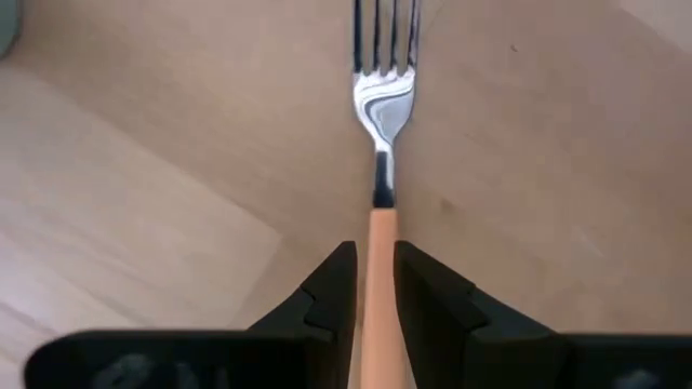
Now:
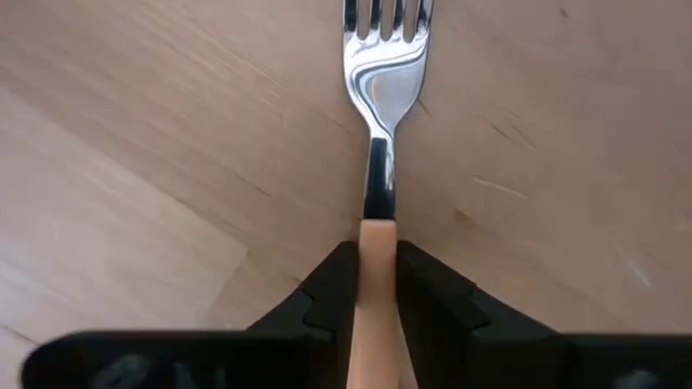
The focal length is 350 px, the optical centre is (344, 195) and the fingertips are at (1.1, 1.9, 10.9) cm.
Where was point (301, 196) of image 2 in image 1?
[323, 192]
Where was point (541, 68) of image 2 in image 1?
[502, 94]
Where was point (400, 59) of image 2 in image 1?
[397, 93]
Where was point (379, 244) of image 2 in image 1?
[385, 229]
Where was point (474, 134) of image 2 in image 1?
[454, 142]
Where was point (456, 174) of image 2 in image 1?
[442, 172]
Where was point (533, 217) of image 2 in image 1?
[505, 205]
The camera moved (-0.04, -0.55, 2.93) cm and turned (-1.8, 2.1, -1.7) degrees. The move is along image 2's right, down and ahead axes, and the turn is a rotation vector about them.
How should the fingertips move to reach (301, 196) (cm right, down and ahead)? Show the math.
Same point in image 1: (323, 192)
Lens distortion: small
Corrected for the turn = (323, 192) rotated by (1.8, -2.1, 1.7) degrees = (310, 180)
Parallax in y = 180 - 196 = -16 px
Pixels from centre = 180 - 195 = -15 px
Depth = (focal length · move down - pixels from centre · move ahead) / parallax = (350 · (-0.55) - (-15) · 2.93) / (-16) = (-192.5 - (-43.95)) / (-16) = -148.55 / (-16) = 9.3 cm
Right of the camera = (x - centre x) · depth / focal length = (301 - 344) · 9.3 / 350 = -1.1 cm
Down from the camera = (y - centre y) · depth / focal length = (196 - 195) · 9.3 / 350 = 0.0 cm
Offset = (right, down, depth) - fingertips = (-1.1, 0.0, 9.3) - (1.1, 1.9, 10.9) = (-2.2, -1.9, -1.6) cm
Between the fingers? no
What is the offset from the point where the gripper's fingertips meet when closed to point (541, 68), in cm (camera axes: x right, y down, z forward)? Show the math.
Same point in image 1: (502, 94)
Lens distortion: small
Corrected for the turn = (502, 94) rotated by (1.8, -2.1, 1.7) degrees = (491, 88)
Parallax in x = 491 - 541 = -50 px
Pixels from centre = 491 - 344 = 147 px
Depth = (focal length · move right - pixels from centre · move ahead) / parallax = (350 · (-0.04) - 147 · 2.93) / (-50) = (-14 - 430.71) / (-50) = -444.71 / (-50) = 8.9 cm
Right of the camera = (x - centre x) · depth / focal length = (541 - 344) · 8.9 / 350 = 5.0 cm
Down from the camera = (y - centre y) · depth / focal length = (68 - 195) · 8.9 / 350 = -3.2 cm
Offset = (right, down, depth) - fingertips = (5.0, -3.2, 8.9) - (1.1, 1.9, 10.9) = (3.9, -5.1, -2.0) cm
Between the fingers? no
